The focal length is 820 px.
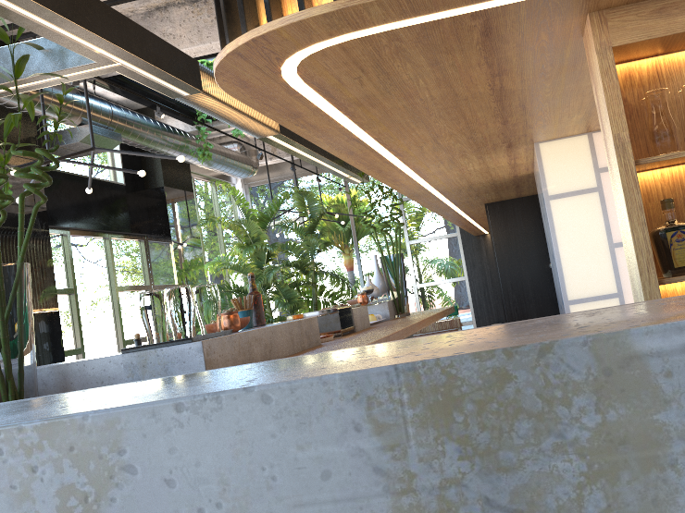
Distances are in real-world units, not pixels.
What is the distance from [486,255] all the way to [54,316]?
8.18 metres

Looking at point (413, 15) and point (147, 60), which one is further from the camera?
point (147, 60)

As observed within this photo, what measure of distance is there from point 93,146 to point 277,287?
502 centimetres

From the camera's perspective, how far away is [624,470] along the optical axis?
592 mm

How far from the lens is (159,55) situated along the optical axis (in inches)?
133

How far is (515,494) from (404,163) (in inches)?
175

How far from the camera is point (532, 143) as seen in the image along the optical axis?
5.03 metres

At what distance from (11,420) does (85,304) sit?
32.0 ft

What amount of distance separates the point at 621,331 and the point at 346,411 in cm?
22

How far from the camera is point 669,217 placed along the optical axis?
2.57 meters

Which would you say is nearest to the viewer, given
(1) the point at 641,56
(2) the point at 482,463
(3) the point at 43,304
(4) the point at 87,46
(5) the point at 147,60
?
(2) the point at 482,463

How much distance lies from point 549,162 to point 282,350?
2198 millimetres

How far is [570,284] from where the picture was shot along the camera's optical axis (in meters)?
4.94

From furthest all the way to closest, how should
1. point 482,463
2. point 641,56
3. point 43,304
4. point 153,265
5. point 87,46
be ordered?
point 153,265
point 43,304
point 87,46
point 641,56
point 482,463

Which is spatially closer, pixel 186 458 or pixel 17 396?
pixel 186 458

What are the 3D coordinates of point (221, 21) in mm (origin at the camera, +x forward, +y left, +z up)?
(2589, 383, 745)

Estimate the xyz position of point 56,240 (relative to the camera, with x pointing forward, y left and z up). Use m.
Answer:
(9.69, 3.30, 0.19)

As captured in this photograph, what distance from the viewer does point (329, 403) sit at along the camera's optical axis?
643 millimetres

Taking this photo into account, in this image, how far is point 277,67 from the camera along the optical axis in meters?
2.61

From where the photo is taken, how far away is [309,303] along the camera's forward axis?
12.5 meters

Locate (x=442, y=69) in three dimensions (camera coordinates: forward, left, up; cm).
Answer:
(295, -36, 68)

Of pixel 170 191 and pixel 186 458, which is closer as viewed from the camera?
pixel 186 458

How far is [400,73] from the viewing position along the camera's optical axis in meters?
2.91
